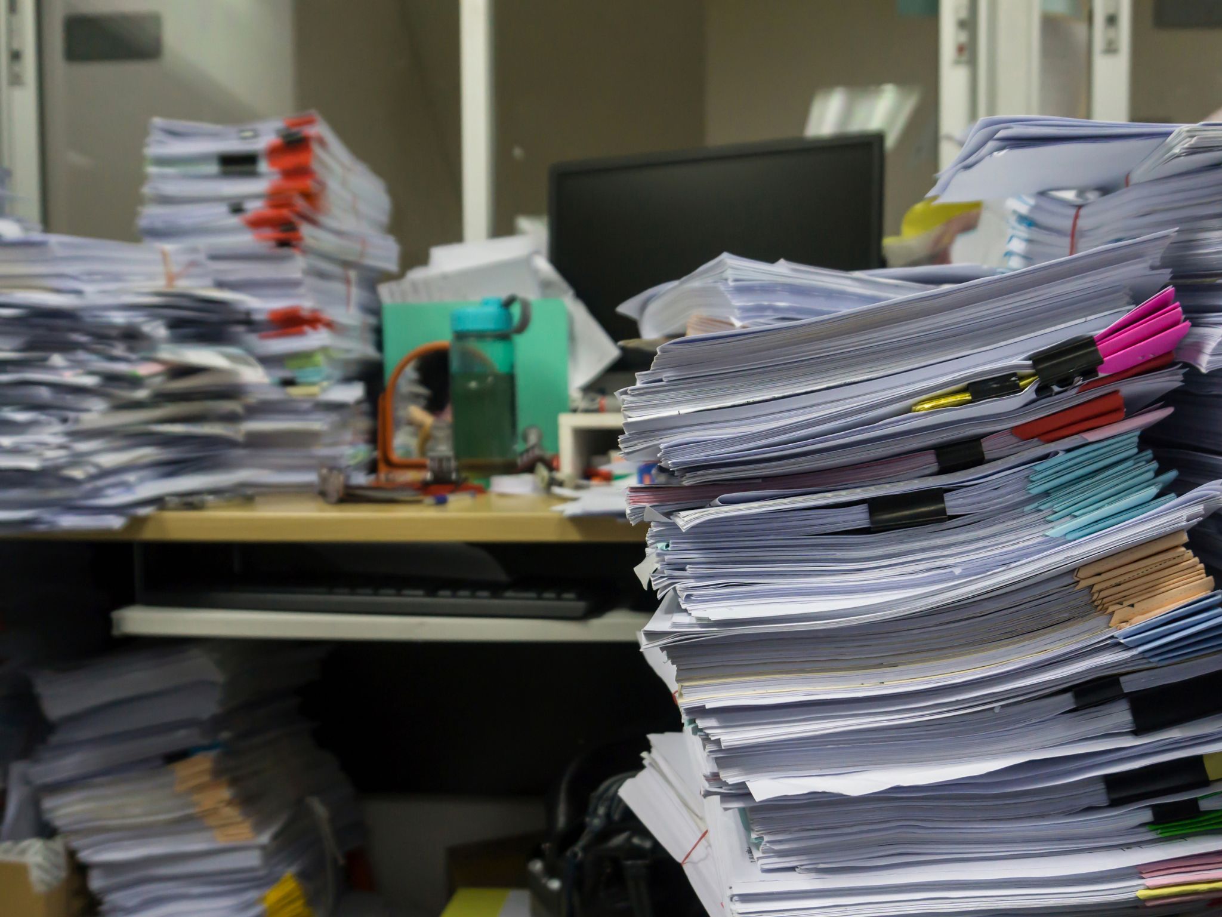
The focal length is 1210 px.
The computer keyboard — real length?
A. 0.38 meters
B. 0.22 meters
Answer:
A. 0.38 meters
I'm about to grab the green water bottle. How wide is it?
A. 0.06 meters
B. 0.03 meters
C. 0.02 meters
Answer:
A. 0.06 meters
How long is the green water bottle in reality?
A. 0.11 meters
B. 0.18 meters
Answer:
B. 0.18 meters
Depth to the green water bottle, please.
A. 1.23 meters
B. 0.58 meters
Answer:
A. 1.23 meters
